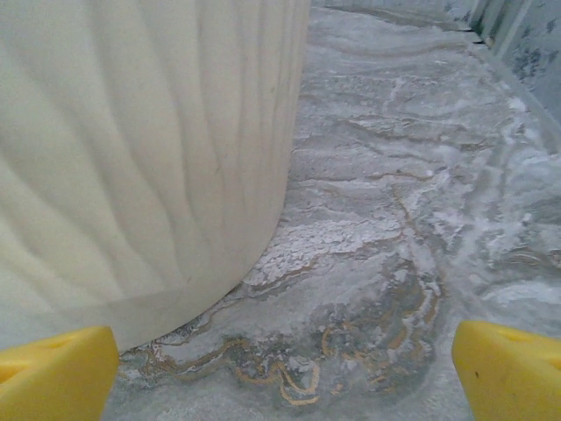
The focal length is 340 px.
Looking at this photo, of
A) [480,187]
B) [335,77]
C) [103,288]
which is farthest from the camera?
[335,77]

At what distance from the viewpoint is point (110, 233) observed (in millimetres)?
93

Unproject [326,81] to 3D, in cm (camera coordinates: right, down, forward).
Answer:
(4.0, -11.5, 30.4)

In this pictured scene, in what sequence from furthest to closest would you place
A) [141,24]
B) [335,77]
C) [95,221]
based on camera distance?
[335,77] → [95,221] → [141,24]

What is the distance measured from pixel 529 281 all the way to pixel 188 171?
0.189 metres

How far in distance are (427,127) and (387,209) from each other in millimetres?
95

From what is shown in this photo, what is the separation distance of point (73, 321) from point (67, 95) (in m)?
0.092

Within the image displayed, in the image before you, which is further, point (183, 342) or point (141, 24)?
point (183, 342)

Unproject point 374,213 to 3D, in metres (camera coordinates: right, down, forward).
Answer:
(0.057, 0.002, 0.211)

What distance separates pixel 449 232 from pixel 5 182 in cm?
20.7

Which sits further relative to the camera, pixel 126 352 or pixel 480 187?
pixel 480 187

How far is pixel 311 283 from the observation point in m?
0.182

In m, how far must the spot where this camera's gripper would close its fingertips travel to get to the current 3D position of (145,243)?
0.051

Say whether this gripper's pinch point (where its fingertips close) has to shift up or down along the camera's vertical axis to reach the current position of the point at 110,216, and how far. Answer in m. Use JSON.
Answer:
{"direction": "up", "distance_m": 0.034}

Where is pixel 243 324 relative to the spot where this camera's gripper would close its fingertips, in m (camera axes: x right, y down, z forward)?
(-0.020, 0.020, 0.074)

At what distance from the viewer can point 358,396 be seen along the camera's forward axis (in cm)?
14.8

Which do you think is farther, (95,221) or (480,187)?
(480,187)

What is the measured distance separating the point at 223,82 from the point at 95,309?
0.090 meters

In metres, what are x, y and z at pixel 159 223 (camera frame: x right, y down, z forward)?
(-0.036, 0.004, 0.101)

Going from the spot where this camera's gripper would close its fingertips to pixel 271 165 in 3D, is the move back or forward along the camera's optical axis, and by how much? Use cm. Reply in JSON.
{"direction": "forward", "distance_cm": 4.5}

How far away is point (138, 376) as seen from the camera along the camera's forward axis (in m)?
0.152

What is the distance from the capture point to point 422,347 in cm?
16.1

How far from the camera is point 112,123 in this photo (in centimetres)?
7.0

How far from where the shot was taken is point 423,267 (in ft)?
0.618

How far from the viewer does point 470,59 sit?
331mm

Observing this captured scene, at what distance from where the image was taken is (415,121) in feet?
0.884

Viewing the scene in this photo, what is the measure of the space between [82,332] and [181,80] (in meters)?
0.066
